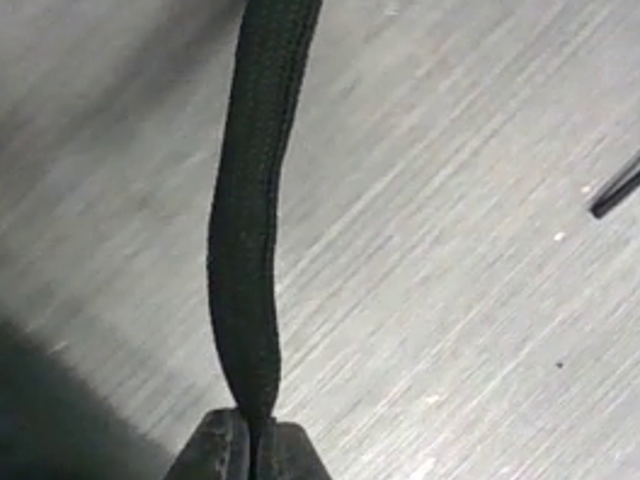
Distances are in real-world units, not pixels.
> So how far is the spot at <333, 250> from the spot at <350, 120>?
26 mm
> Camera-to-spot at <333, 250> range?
186 mm
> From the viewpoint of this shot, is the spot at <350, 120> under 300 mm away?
Yes
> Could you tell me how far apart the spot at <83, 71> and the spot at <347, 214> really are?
62 mm
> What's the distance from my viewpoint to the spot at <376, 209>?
187 mm
